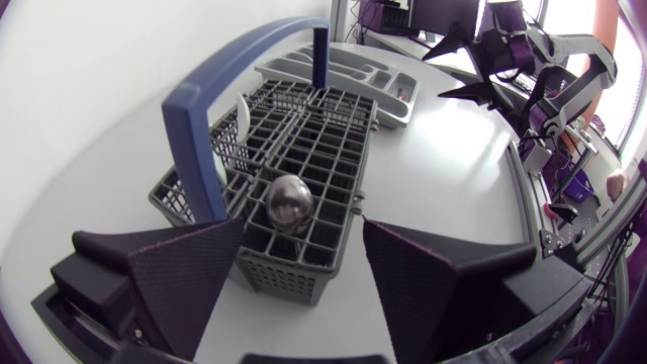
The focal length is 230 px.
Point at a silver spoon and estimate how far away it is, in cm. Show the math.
Position in the image: (288, 202)
Opposite edges: (290, 174), (290, 233)
Size in pixels = 233 - 174 = 59 px
Physical size ≈ 3.3 cm
Depth = focal length · physical size / size in pixels = 230 · 3.3 / 59 = 12.9 cm
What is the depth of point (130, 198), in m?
0.27
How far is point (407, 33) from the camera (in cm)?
124.8
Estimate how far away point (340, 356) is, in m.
0.16
